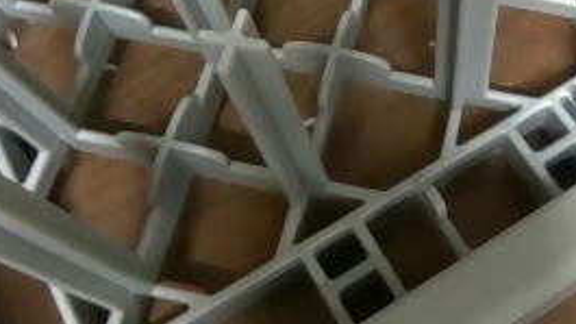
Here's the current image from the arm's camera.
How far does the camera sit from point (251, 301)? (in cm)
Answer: 20.0 centimeters
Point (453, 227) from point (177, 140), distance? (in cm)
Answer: 8.1 centimeters
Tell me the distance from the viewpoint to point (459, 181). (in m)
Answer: 0.205 meters
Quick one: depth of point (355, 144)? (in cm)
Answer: 21.5 centimeters
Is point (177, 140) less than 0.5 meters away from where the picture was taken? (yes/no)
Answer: yes
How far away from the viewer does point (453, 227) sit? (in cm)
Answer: 19.3 centimeters
